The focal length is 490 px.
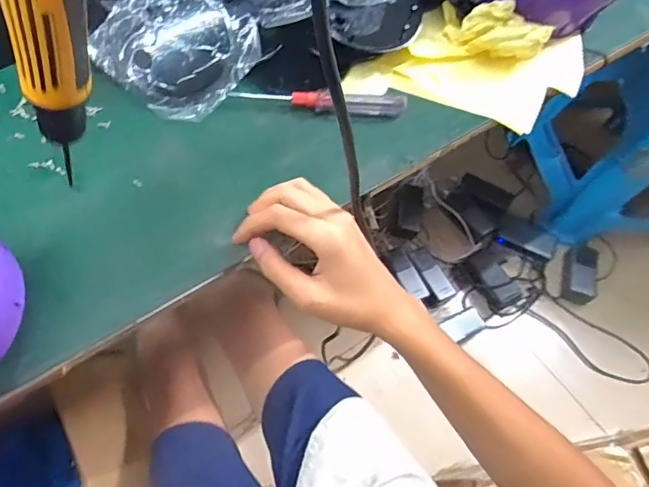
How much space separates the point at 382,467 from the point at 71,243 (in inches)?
15.25

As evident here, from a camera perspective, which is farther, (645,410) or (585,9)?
(645,410)

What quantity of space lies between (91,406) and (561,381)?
0.993m

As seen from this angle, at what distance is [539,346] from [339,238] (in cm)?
102.3

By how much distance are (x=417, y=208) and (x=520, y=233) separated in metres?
0.258

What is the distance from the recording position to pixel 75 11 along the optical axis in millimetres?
184

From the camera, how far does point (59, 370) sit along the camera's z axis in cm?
33.6

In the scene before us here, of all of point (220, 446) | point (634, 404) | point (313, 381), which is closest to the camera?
point (220, 446)

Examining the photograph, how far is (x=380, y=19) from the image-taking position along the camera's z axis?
47.7 cm

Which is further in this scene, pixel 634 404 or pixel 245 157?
pixel 634 404

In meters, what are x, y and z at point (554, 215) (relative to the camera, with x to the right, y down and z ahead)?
(0.573, -0.084, 1.387)

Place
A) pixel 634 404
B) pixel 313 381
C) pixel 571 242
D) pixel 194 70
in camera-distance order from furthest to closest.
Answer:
pixel 571 242, pixel 634 404, pixel 313 381, pixel 194 70

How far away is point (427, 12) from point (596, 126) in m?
1.137

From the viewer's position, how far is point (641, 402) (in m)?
1.243

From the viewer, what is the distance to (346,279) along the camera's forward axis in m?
0.360

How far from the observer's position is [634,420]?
3.992ft

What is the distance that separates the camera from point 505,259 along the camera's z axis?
4.359ft

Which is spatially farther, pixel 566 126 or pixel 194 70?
pixel 566 126

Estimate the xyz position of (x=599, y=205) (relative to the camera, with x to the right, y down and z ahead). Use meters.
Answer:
(0.623, -0.099, 1.275)

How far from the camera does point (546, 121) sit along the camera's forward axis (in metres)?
1.325

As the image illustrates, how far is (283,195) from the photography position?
0.377 metres

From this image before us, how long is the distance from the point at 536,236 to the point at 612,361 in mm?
307

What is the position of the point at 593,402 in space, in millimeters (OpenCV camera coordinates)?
(554, 327, 1214)
